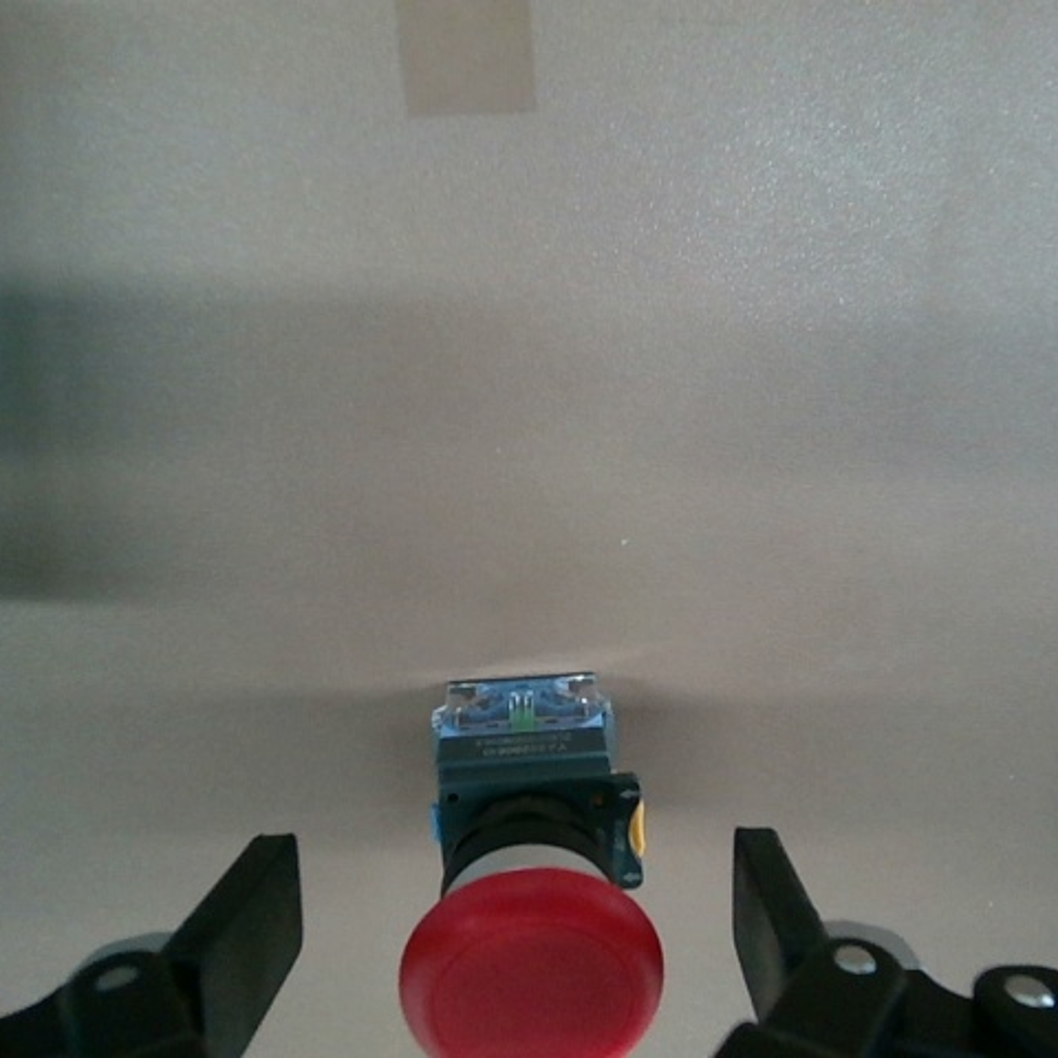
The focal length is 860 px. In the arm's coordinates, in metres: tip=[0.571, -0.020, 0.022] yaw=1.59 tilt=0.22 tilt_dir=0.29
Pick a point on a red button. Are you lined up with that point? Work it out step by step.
Red button: at (534, 964)
Spot straight below the gripper: (519, 767)
Offset right in the picture: about 0.002 m
Offset up in the picture: about 0.016 m, ignoring height (the point only appears below the landing spot because of the viewpoint)
Picture right, in the arm's axes = (cos(yaw), sin(yaw)) = (cos(1.59), sin(1.59)) = (-0.019, 1.000)
Picture up, in the arm's axes = (-sin(yaw), cos(yaw)) = (-1.000, -0.019)
Move = offset right * picture right + offset up * picture up = 0.002 * (-0.019, 1.000) + 0.016 * (-1.000, -0.019) = (-0.016, 0.002) m
Goal = tip + move = (0.571, -0.020) + (-0.016, 0.002) = (0.555, -0.018) m
Length of the move = sqrt((-0.016)^2 + 0.002^2) = 0.016 m
Lined up (within 0.02 m)? 0.016 < 0.02, so yes
